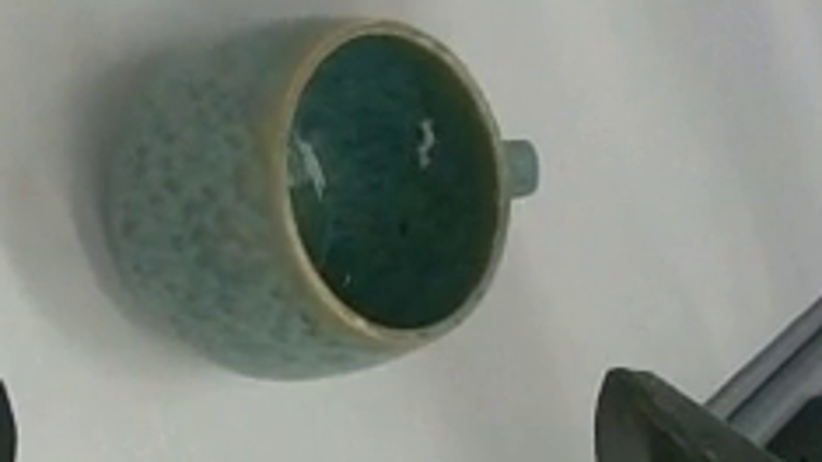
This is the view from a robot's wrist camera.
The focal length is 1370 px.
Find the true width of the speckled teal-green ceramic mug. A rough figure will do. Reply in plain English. The span of the speckled teal-green ceramic mug from edge to edge is 5 inches.
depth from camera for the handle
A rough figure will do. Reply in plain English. Relative to the camera, the handle sits at a depth of 17 inches.
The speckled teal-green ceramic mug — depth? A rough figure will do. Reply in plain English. The z-distance from the camera to the speckled teal-green ceramic mug is 17 inches.
